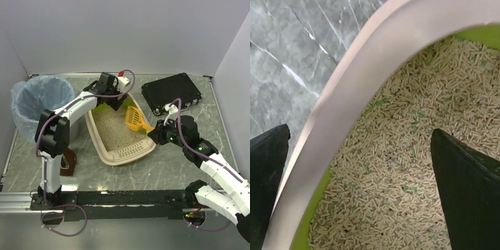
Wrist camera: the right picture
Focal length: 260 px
Q: how far do I still have to push forward to be even with the granules seen at (477, 94)
Use centimeters.
A: 6 cm
Q: How much do the fingers need to go left or right to get in line with the granules seen at (477, 94)? Use centimeters.
A: 10 cm to the right
